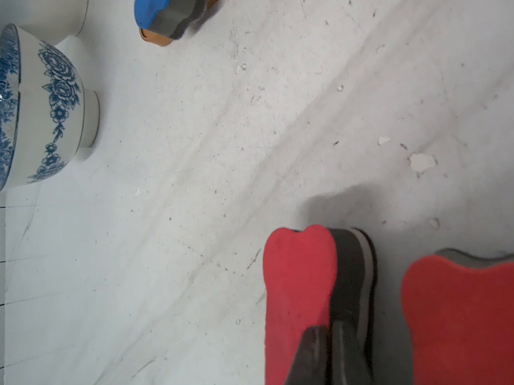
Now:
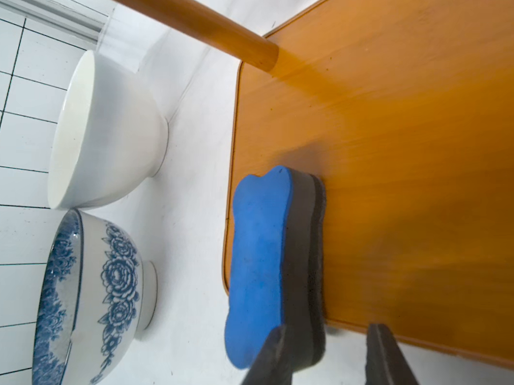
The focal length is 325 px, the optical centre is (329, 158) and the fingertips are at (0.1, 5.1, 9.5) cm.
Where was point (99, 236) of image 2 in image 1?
[33, 38]
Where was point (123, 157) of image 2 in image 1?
out of view
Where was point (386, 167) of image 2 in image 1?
out of view
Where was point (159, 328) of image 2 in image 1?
[100, 141]
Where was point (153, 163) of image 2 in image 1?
[76, 14]
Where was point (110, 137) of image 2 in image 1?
out of view
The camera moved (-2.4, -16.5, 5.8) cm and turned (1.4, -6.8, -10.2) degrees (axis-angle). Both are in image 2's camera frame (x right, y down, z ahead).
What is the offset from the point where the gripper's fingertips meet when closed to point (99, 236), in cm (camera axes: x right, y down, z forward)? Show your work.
In image 1: (33, 38)
Lens distortion: small
Corrected for the turn = (33, 38) rotated by (-1.4, 6.8, 10.2) degrees = (121, 15)
Parallax in y = 15 − 236 = -221 px
Pixels from centre = 15 − 158 = -143 px
Depth = (focal length × move down − pixels from centre × move ahead) / parallax = (325 × (-16.5) − (-143) × 5.8) / (-221) = (-5362.5 − (-829.4)) / (-221) = -4533.1 / (-221) = 20.5 cm
Right of the camera ≈ -14.5 cm
Down from the camera ≈ 4.6 cm
From the fingertips = (right, down, depth) − fingertips = (-14.5, 4.6, 20.5) − (0.1, 5.1, 9.5) = (-14.6, -0.5, 11.0) cm
Between the fingers? no
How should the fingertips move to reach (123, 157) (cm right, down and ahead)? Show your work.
In image 1: out of view, so can't triangulate
Depth ≈ 24.5 cm
Right of the camera = (x − centre x) × depth / focal length = (123 − 329) × 24.5 / 325 = -15.5 cm
Down from the camera = (y − centre y) × depth / focal length = (157 − 158) × 24.5 / 325 = -0.1 cm
From the fingertips = (right, down, depth) − fingertips = (-15.5, -0.1, 24.5) − (0.1, 5.1, 9.5) = (-15.6, -5.2, 15.0) cm
Between the fingers? no
